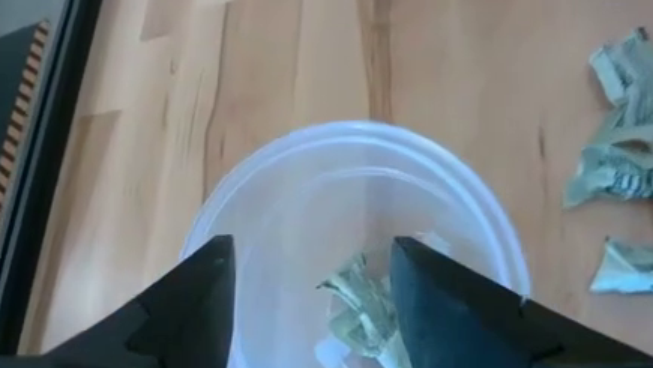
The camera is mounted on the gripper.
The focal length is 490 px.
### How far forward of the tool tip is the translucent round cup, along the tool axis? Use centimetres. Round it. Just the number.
7

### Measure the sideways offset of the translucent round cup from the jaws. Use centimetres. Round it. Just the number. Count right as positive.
2

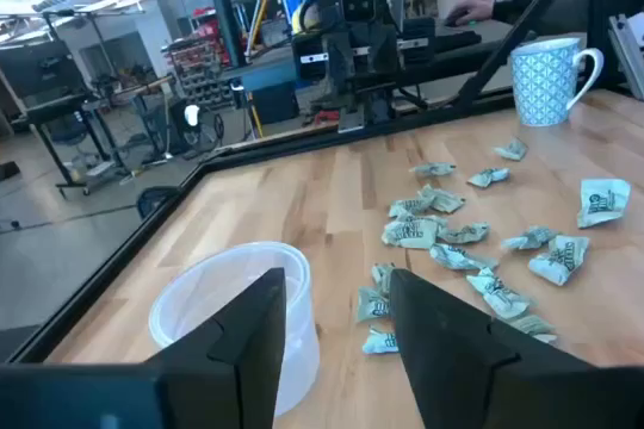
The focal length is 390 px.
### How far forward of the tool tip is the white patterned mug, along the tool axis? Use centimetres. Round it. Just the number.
36

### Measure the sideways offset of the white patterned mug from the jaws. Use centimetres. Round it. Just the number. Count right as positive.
25

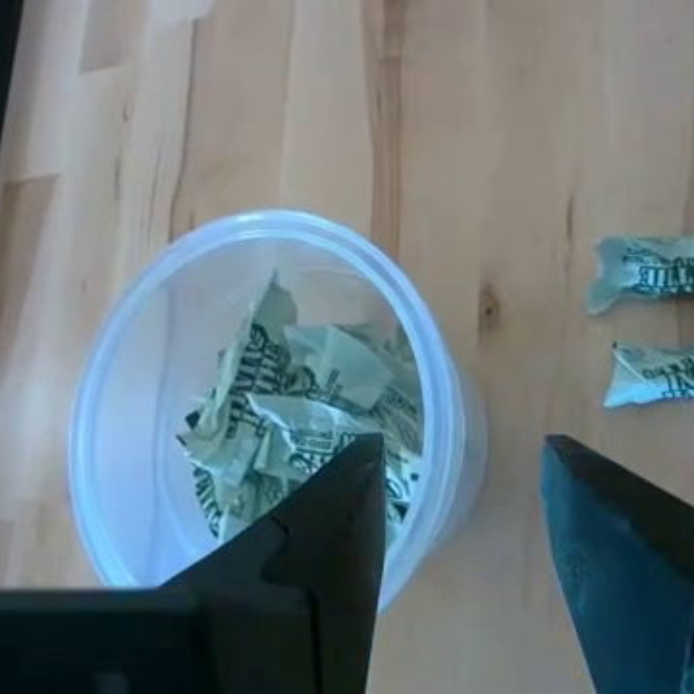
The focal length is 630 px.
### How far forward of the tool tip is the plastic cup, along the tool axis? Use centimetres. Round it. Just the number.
7

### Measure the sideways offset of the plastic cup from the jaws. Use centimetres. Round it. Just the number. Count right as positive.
-7

